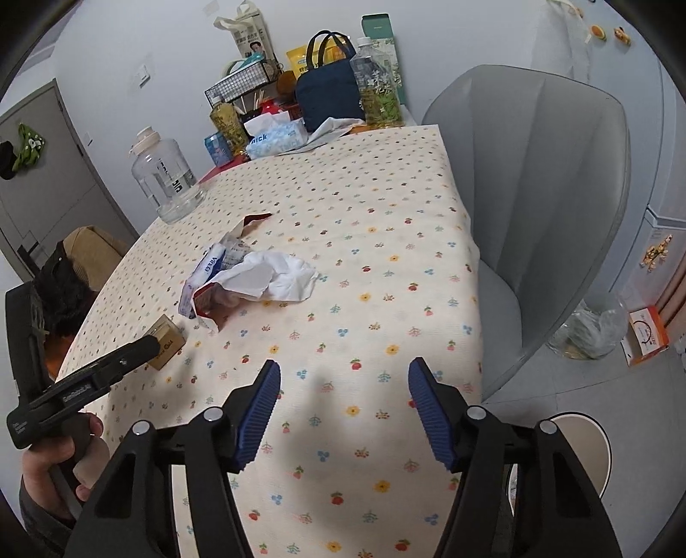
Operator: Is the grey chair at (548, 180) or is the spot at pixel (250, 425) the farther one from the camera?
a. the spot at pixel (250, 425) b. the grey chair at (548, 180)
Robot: b
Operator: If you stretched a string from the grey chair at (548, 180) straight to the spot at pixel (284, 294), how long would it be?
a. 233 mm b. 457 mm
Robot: b
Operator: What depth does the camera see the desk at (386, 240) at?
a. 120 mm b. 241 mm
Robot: b
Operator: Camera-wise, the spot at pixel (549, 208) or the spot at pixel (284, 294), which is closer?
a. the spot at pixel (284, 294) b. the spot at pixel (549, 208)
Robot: a
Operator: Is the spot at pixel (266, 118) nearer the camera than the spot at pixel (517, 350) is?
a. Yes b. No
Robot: b
